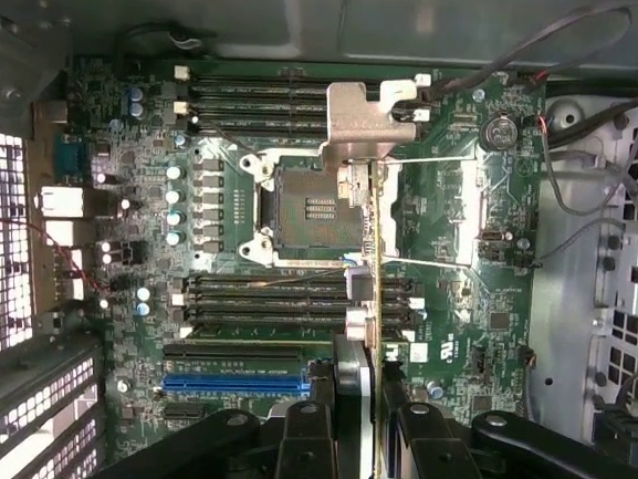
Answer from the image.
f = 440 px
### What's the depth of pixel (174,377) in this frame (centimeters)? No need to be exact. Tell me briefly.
Looks like 28 centimetres.

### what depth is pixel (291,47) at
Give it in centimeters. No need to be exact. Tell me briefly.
26 centimetres from the camera.

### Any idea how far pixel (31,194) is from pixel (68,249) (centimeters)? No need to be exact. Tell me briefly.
Estimated: 4 centimetres.

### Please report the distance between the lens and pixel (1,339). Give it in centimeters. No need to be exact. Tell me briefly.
About 23 centimetres from the camera.

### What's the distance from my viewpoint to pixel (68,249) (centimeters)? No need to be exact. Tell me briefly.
27 centimetres, roughly.

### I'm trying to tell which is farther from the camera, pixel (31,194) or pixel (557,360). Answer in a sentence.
It would be pixel (557,360).

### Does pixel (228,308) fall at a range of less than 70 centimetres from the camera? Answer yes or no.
Yes

